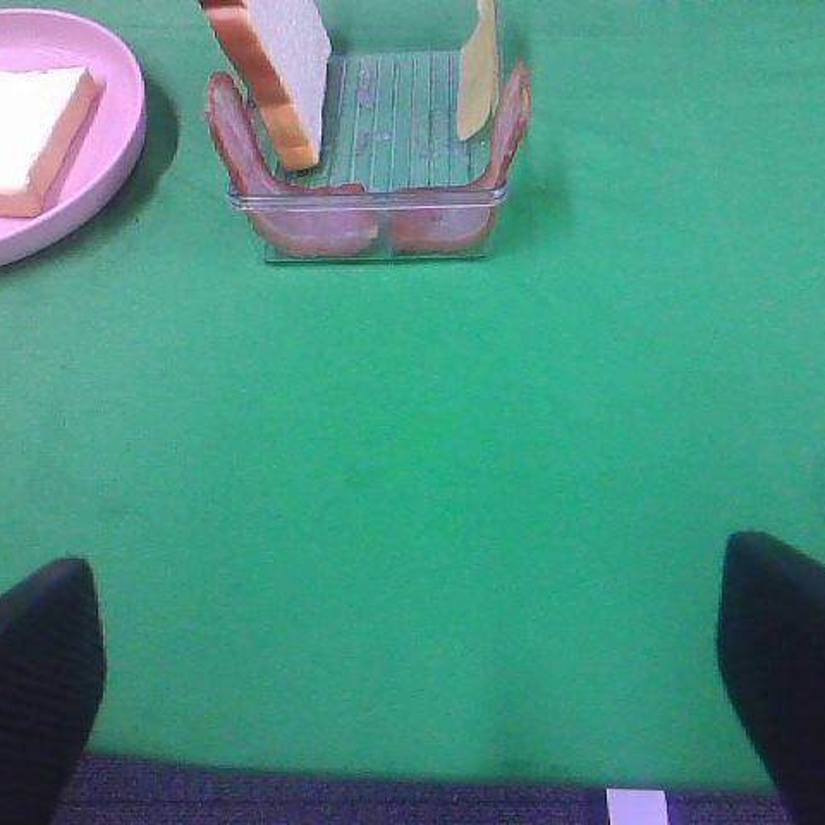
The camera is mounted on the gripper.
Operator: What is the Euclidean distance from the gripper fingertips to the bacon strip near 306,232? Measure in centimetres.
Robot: Looks like 31.9 centimetres.
